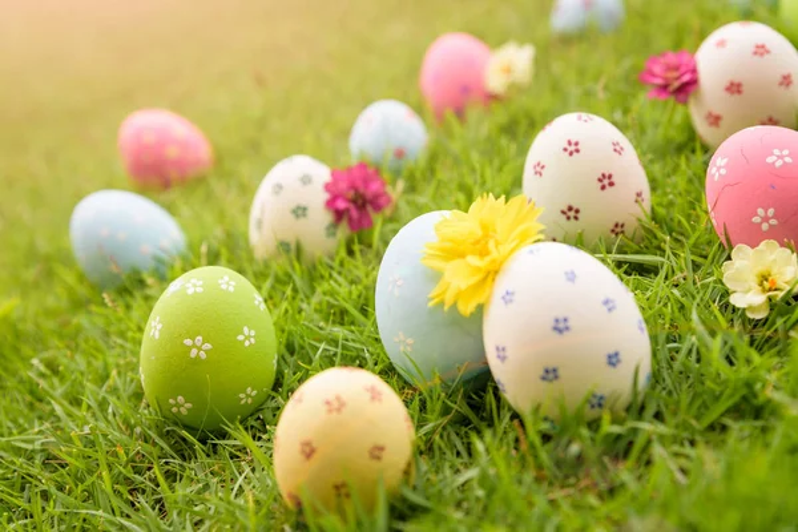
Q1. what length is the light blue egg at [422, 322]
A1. 5.0 centimeters

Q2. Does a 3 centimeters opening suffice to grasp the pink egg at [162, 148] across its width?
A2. no

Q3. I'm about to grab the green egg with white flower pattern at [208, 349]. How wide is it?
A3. 4.5 centimeters

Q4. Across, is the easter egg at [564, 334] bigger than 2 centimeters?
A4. yes

